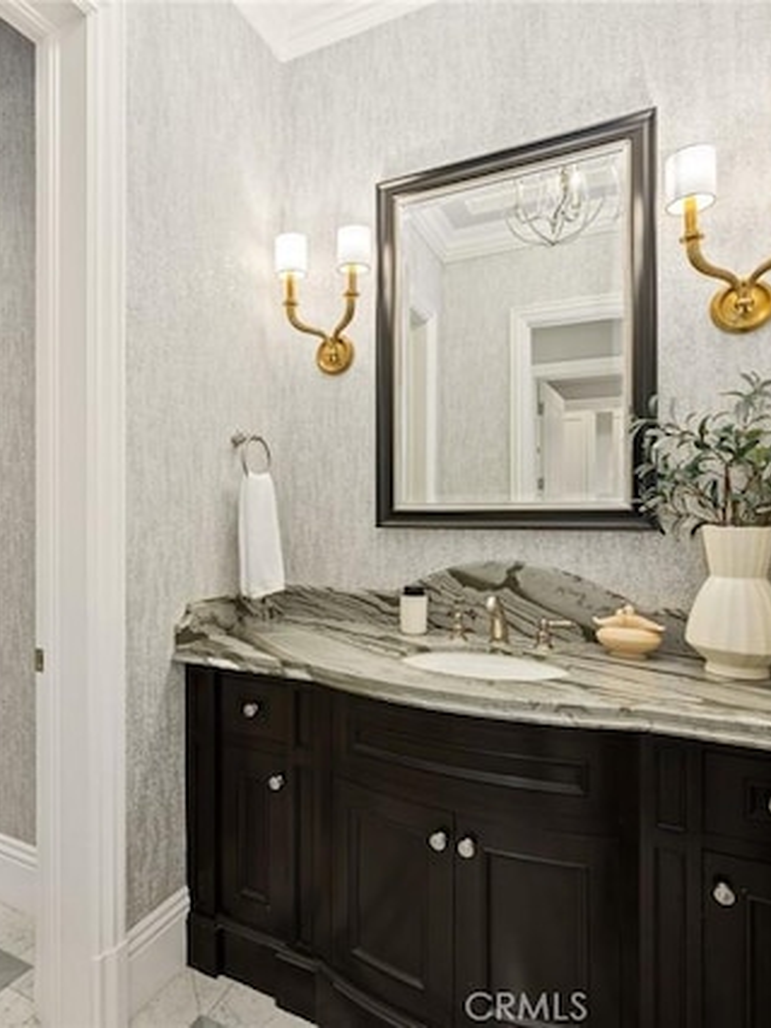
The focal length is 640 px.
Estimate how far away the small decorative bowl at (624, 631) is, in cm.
160.2
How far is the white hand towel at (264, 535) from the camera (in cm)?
197.5
